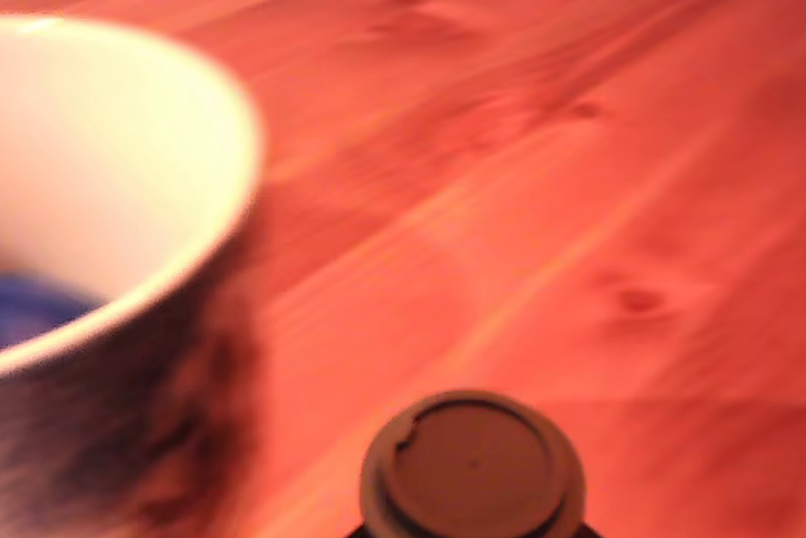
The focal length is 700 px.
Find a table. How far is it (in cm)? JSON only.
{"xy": [682, 227], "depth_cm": 23.2}
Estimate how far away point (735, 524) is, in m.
0.163
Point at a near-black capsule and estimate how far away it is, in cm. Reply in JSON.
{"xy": [470, 486], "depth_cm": 10.0}
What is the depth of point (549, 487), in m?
0.101
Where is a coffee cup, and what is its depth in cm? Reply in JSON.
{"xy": [87, 327], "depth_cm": 7.8}
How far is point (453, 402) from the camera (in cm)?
11.2
